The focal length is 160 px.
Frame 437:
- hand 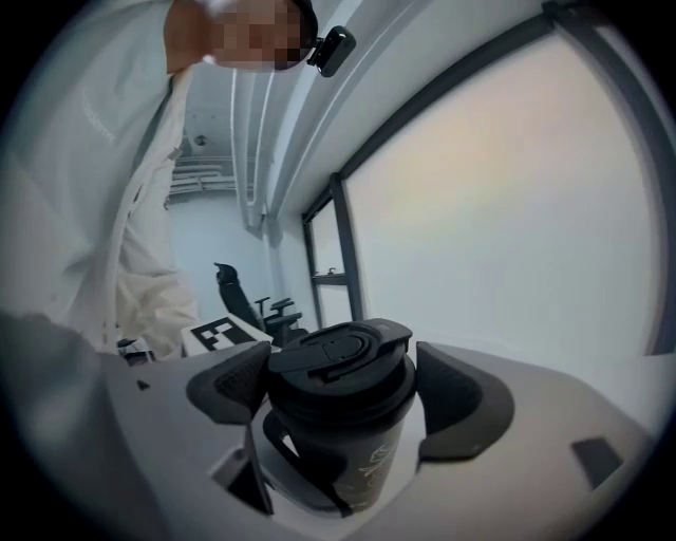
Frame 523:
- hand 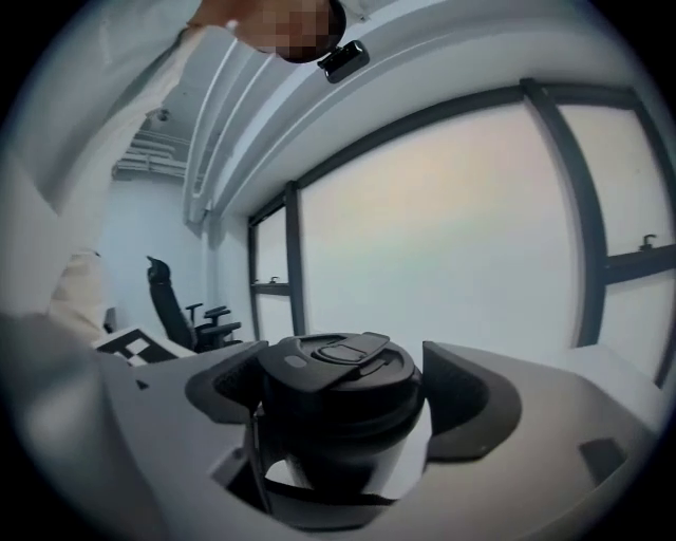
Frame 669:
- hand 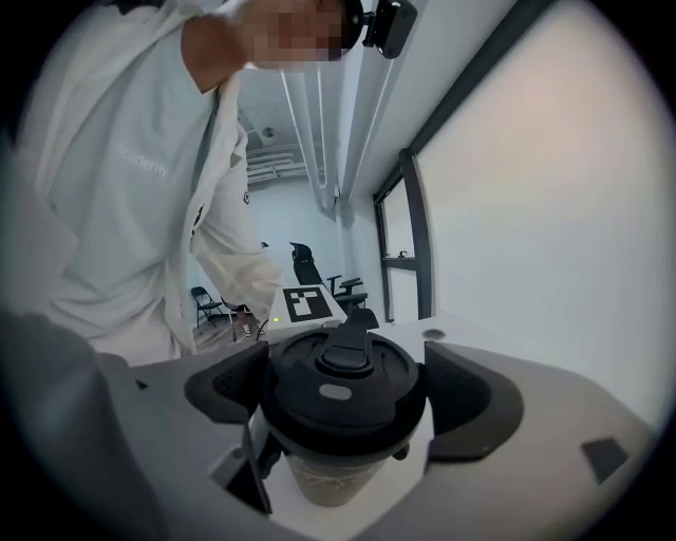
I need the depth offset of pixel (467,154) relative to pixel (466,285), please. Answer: -0.18 m.
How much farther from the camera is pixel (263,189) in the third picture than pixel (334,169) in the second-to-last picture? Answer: 1.89 m.
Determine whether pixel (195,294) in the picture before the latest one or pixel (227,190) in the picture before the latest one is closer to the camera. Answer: Pixel (227,190) in the picture before the latest one.
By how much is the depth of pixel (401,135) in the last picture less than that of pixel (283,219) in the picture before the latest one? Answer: 0.46 m.
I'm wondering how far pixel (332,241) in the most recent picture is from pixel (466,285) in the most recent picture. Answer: 2.45 m.
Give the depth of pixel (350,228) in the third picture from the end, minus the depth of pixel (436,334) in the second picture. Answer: 0.65 m.
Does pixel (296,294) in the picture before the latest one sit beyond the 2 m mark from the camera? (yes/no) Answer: No.
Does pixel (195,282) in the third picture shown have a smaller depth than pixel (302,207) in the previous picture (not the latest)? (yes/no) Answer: No.
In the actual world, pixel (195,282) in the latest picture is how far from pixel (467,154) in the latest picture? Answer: 4.34 m.
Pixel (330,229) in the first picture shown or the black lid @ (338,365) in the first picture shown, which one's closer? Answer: The black lid @ (338,365) in the first picture shown.
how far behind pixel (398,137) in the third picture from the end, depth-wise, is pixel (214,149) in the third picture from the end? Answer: 0.76 m.
